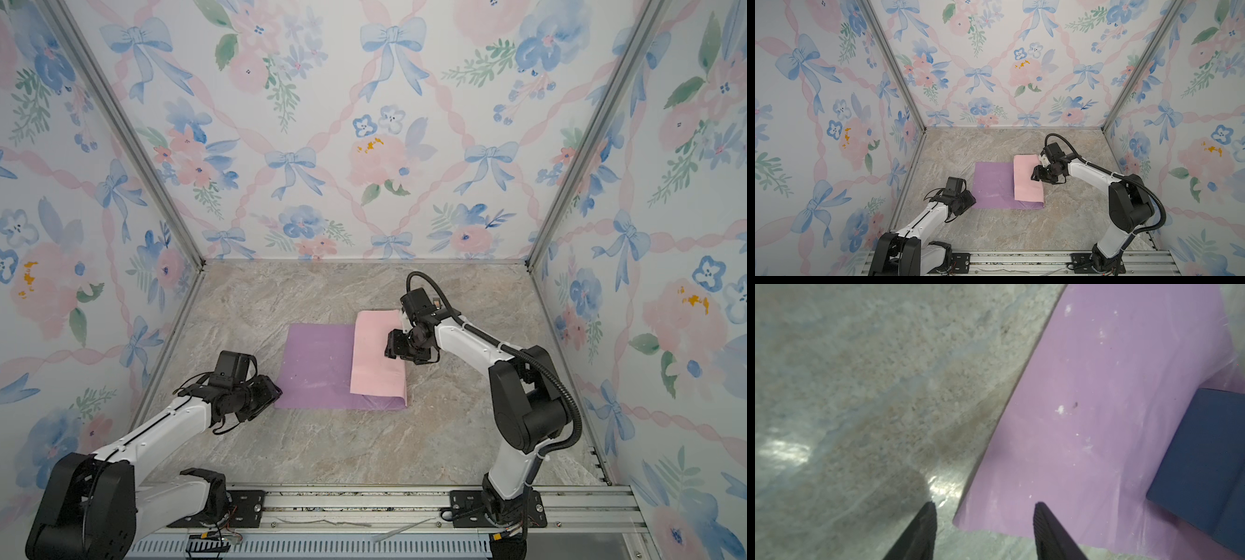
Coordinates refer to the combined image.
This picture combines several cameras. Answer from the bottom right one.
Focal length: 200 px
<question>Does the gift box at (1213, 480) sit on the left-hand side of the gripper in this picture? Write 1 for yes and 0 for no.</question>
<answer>0</answer>
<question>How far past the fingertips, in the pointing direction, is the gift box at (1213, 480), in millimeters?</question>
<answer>Around 65 millimeters</answer>
